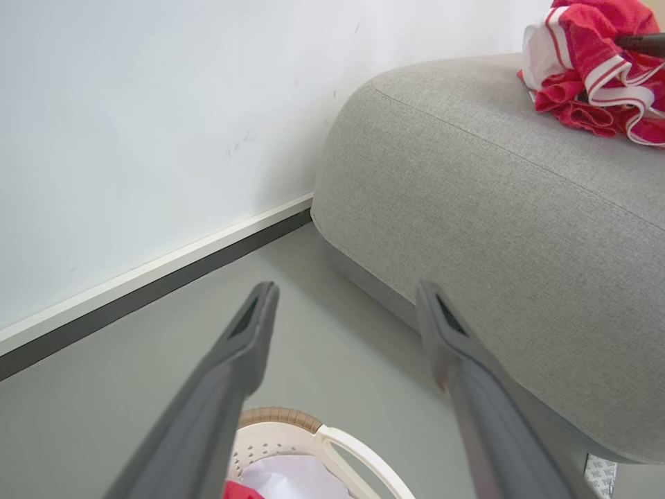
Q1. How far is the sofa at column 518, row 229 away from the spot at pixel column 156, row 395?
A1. The real-world distance between the sofa at column 518, row 229 and the spot at pixel column 156, row 395 is approximately 0.456 m.

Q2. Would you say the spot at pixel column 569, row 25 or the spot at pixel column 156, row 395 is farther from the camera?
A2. Between the spot at pixel column 569, row 25 and the spot at pixel column 156, row 395, the greater distance from the camera belongs to the spot at pixel column 156, row 395.

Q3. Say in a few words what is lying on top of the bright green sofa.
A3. The sofa is grey; red and white fabric is on it.

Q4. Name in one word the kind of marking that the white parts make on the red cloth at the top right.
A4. Stripes

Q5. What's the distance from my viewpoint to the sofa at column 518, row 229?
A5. The sofa at column 518, row 229 has a depth from the camera of 0.330 m.

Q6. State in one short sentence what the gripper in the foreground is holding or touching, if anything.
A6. The gripper is open and isn't holding anything.

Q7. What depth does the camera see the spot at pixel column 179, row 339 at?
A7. The photo places the spot at pixel column 179, row 339 at a depth of 0.473 m.

